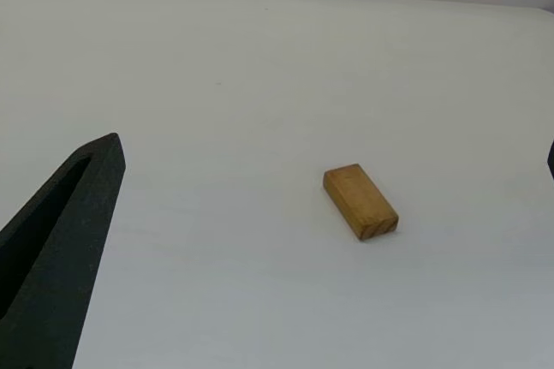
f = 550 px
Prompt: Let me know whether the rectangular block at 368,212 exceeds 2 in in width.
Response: No.

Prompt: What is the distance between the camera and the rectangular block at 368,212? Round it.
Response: Roughly 14 in from the viewpoint.

